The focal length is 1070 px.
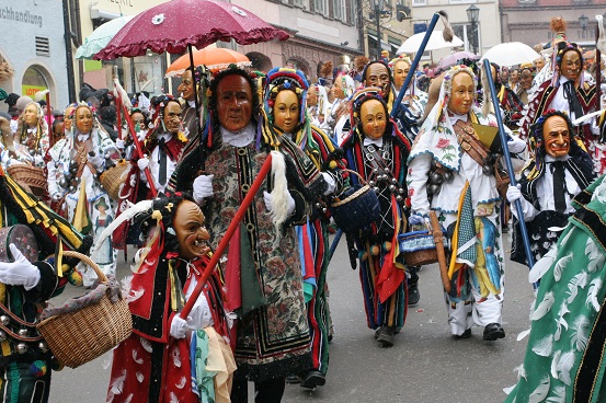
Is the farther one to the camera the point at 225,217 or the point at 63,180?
the point at 63,180

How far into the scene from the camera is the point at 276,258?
5324mm

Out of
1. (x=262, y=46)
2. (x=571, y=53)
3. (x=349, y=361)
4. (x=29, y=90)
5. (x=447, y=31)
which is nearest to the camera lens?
(x=349, y=361)

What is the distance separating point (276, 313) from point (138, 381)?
0.92 meters

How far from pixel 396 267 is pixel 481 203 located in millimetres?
769

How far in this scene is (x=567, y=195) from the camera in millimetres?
7182

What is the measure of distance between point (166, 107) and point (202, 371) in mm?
5360

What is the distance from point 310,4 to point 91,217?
82.9ft

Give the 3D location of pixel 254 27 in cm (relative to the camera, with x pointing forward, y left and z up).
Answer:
(531, 24, 86)

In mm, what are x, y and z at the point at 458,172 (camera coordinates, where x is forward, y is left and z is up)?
(7696, -1121, 209)

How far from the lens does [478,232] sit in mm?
7646

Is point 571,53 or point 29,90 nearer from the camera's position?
point 571,53

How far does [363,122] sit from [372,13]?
97.5 ft

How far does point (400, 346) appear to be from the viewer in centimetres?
783

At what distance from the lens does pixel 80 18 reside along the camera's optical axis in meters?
21.8

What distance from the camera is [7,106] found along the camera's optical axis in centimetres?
1769

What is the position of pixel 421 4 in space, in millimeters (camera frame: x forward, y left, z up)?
(56883, -6298, 10467)

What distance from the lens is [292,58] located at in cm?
3331

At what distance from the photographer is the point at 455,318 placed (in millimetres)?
7874

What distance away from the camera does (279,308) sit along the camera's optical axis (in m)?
5.29

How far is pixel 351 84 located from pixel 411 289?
7.29 metres

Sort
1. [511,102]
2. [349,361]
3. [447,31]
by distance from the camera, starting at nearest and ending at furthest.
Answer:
[349,361]
[447,31]
[511,102]

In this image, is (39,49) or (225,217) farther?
(39,49)
